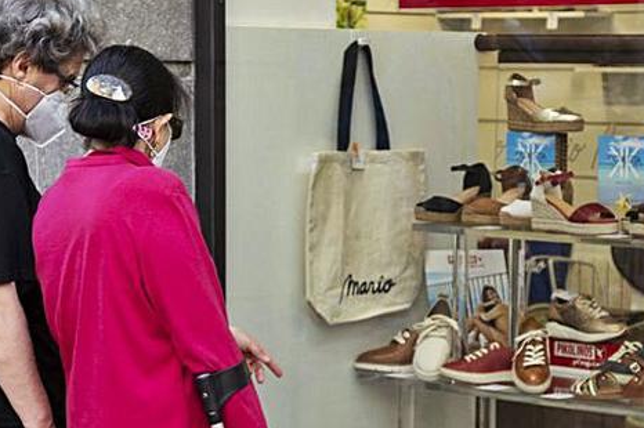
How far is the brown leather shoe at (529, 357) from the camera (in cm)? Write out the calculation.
Edge pixels: (529, 329), (536, 394)
Physical size across the view ≈ 19.4 cm
Size in pixels = √((536 − 529)² + (394 − 329)²) = 65 px
Focal length ≈ 2070 px
Depth = focal length × physical size / size in pixels = 2070 × 19.4 / 65 = 617.8 cm
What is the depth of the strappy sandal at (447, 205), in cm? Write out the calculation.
Edge pixels: (418, 219), (487, 167)
Physical size across the view ≈ 26.6 cm
Size in pixels = √((487 − 418)² + (219 − 167)²) = 86 px
Depth = focal length × physical size / size in pixels = 2070 × 26.6 / 86 = 640.3 cm
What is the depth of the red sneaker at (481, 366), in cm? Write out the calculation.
Edge pixels: (441, 368), (512, 362)
Physical size across the view ≈ 21.6 cm
Size in pixels = √((512 − 441)² + (368 − 362)²) = 71 px
Depth = focal length × physical size / size in pixels = 2070 × 21.6 / 71 = 629.7 cm
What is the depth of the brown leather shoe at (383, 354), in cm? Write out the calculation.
Edge pixels: (356, 368), (417, 332)
Physical size across the view ≈ 22.1 cm
Size in pixels = √((417 − 356)² + (368 − 332)²) = 71 px
Depth = focal length × physical size / size in pixels = 2070 × 22.1 / 71 = 644.3 cm
